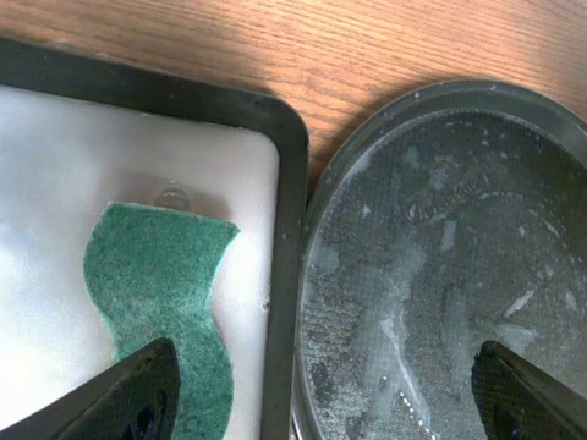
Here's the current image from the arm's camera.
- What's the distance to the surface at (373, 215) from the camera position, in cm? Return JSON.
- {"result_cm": 26.3}
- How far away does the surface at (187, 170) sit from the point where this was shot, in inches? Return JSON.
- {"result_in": 9.2}
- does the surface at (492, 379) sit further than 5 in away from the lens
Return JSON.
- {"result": false}
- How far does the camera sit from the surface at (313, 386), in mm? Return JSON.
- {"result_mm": 234}
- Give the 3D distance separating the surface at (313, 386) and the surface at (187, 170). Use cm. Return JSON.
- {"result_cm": 14.6}
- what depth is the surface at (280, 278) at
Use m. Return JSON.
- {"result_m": 0.223}
